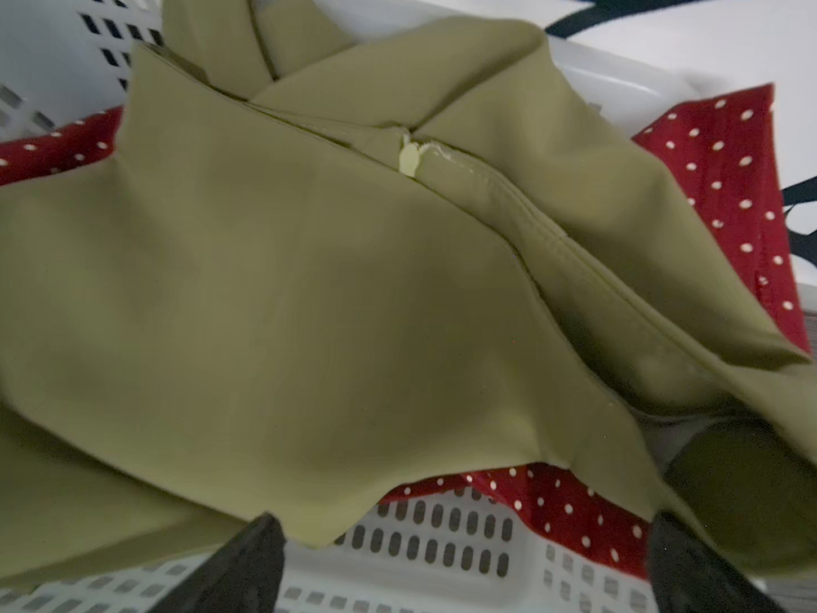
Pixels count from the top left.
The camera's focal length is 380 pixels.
If this image were shown on a transparent display and viewed from its front, is the red white-dotted skirt at (726, 169) to the right or left of the crumpled olive-green cloth skirt at (267, 305)?
Answer:
right
Were the crumpled olive-green cloth skirt at (267, 305) and the red white-dotted skirt at (726, 169) swapped, would the camera then see the crumpled olive-green cloth skirt at (267, 305) to the left or right of the red white-dotted skirt at (726, 169)?
Answer:
right
In a y-up frame laid over the photo, is the y component of the offset vector from the crumpled olive-green cloth skirt at (267, 305) toward the red white-dotted skirt at (726, 169) negative or positive?
Answer:
positive
